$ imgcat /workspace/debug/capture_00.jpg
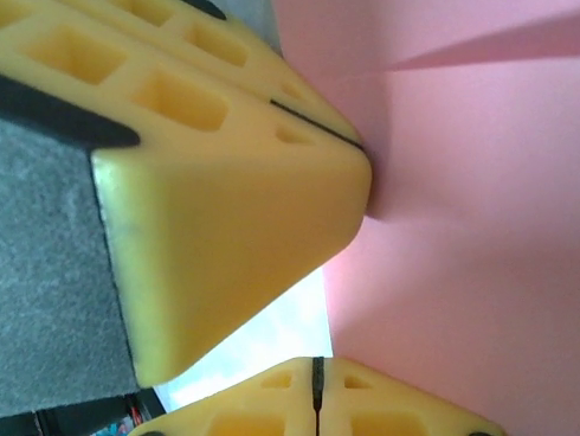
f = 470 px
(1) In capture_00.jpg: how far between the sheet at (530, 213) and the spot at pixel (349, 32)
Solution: Best guess: 35 millimeters.
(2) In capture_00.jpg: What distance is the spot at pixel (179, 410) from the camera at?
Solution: About 71 millimeters from the camera.
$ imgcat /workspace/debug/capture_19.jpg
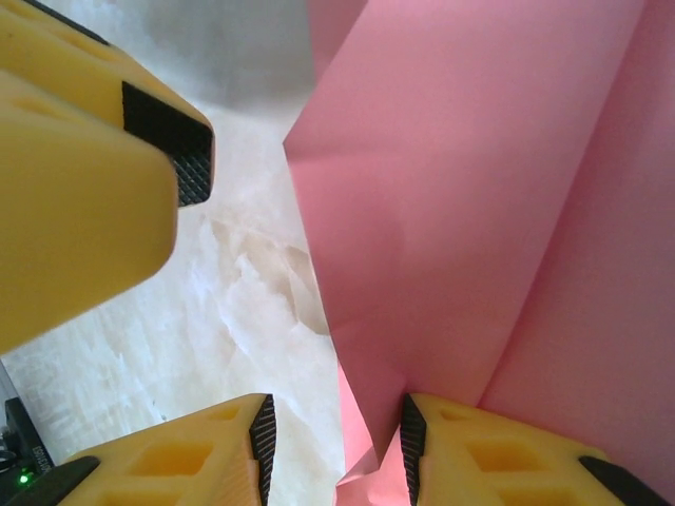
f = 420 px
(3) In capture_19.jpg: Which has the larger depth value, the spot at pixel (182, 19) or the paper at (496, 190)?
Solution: It would be the spot at pixel (182, 19).
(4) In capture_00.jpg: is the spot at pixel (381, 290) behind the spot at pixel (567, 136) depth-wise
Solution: Yes
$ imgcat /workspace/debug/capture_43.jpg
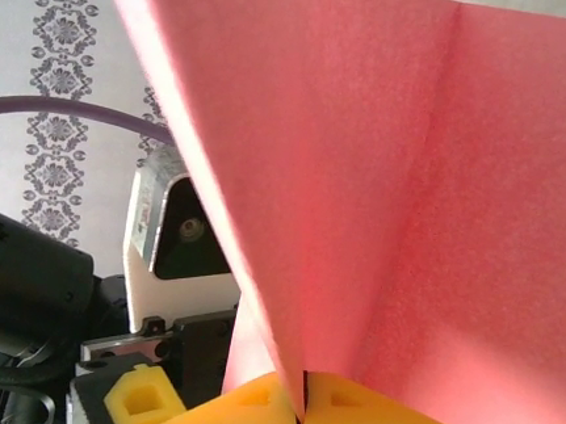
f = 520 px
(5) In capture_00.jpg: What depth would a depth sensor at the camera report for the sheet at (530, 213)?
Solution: 50 millimeters, roughly.
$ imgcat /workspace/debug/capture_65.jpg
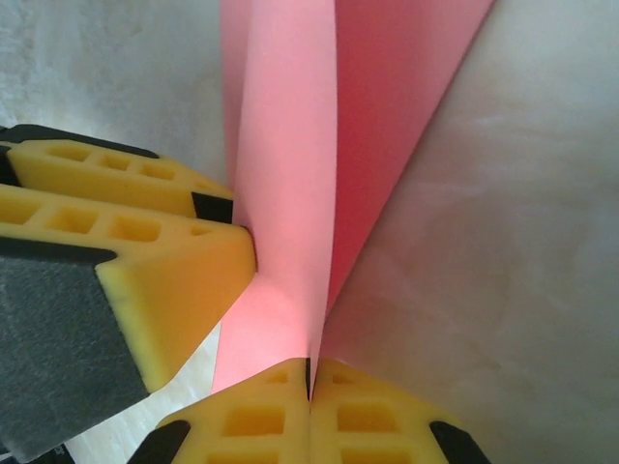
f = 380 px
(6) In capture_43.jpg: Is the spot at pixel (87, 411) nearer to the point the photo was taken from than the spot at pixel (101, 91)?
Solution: Yes
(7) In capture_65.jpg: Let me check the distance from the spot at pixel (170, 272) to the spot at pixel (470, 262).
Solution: It's about 60 millimeters.
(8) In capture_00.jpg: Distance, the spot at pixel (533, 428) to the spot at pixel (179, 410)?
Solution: Looks like 50 millimeters.
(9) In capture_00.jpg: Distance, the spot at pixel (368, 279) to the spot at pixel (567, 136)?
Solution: Best guess: 42 millimeters.
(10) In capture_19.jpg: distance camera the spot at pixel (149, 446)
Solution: Estimated at 68 millimeters.
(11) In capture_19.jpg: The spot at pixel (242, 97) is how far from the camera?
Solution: 119 millimeters or so.
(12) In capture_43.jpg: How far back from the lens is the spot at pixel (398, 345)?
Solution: Maybe 190 millimeters.
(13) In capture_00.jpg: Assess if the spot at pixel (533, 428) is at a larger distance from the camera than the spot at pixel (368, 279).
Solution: No
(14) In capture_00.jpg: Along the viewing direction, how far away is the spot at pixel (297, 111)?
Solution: Somewhere near 67 millimeters.
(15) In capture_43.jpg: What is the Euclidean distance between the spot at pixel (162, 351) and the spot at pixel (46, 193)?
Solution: Roughly 547 millimeters in a straight line.
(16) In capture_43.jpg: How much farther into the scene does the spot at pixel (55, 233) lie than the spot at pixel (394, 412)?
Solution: The spot at pixel (55, 233) sits 614 millimeters further back.
